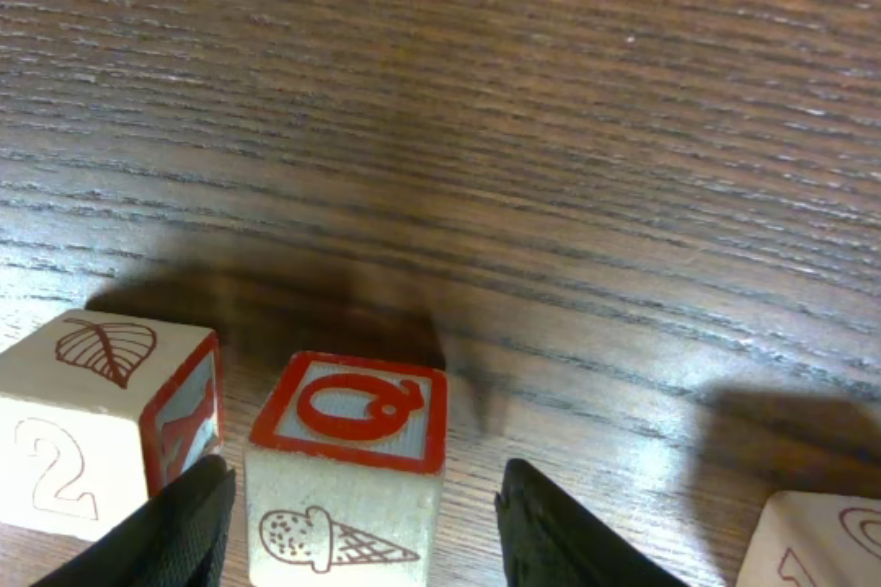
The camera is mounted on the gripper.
Question: Fingertips to the angled tan block at (x=818, y=547), what's the distance (millimetres)?
Answer: 79 millimetres.

Question: distance from fingertips to the square-set tan block at (x=93, y=405) (millimetres)?
Answer: 47 millimetres.

